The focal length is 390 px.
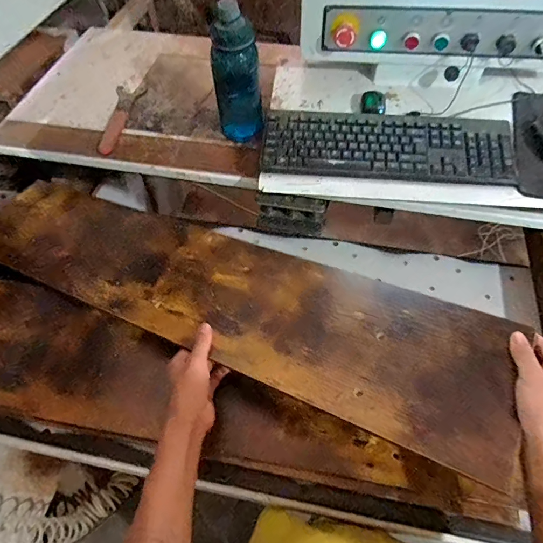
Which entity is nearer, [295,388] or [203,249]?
[295,388]

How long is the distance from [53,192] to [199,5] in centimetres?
79.5

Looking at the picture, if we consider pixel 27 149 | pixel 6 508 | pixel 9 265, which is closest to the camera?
pixel 9 265

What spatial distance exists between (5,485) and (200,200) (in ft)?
3.82

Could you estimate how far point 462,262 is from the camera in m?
0.76

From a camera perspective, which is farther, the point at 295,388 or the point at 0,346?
the point at 0,346

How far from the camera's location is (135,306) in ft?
2.04

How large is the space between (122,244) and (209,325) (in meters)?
0.27

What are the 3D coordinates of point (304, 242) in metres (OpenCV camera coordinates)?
(0.066, -0.058, 0.794)

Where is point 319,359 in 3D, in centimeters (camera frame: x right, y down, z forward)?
(6.5, 11.7, 52.6)

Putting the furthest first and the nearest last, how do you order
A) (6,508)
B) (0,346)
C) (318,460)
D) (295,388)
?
(6,508), (0,346), (318,460), (295,388)

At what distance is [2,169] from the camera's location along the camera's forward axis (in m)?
1.06

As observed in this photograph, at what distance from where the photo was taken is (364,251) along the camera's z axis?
78.0 cm

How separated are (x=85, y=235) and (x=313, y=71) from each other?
1.798 ft

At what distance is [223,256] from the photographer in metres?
0.66

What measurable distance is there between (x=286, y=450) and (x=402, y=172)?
48.0cm

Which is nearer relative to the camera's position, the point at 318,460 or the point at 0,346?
the point at 318,460

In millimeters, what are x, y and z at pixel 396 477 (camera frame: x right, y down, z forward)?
(171, 282, 537)

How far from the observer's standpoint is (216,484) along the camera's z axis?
1.854 feet

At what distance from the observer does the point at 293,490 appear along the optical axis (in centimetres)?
54.8

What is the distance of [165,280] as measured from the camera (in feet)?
2.14

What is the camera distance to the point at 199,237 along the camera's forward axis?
69.9 cm

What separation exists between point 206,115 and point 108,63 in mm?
322
